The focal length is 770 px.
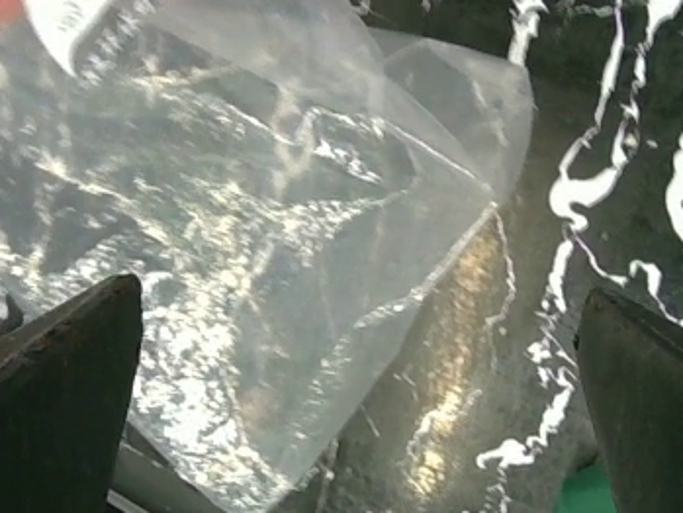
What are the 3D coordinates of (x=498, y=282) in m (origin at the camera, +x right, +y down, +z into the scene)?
(0.060, 0.010, 0.292)

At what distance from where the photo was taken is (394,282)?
0.985ft

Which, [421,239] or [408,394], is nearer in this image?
[421,239]

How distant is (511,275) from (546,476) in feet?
0.25

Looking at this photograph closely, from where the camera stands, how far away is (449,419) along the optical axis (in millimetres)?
308

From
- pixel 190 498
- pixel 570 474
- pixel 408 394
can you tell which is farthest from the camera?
pixel 190 498

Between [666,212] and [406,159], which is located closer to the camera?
[666,212]

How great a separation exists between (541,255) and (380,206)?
63mm

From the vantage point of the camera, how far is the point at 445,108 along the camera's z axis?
0.948 feet

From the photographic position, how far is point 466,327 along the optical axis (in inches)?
11.83

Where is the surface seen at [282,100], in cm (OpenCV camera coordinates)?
(-2.2, -6.0, 29.2)

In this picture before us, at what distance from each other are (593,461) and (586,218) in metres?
0.09

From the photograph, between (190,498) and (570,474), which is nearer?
(570,474)

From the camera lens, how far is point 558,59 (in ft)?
0.89

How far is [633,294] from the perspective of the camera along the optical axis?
0.872ft

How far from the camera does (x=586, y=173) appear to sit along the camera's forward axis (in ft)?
0.89

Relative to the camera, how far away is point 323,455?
34.2 cm

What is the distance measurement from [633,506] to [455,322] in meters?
0.18

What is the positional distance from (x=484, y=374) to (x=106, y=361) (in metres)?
0.19

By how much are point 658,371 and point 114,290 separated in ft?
0.30

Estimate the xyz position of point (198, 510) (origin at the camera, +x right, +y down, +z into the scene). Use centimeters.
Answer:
(-7.0, 12.3, 38.5)

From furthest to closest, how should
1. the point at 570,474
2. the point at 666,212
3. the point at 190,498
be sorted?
1. the point at 190,498
2. the point at 570,474
3. the point at 666,212

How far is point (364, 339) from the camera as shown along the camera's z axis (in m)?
0.31
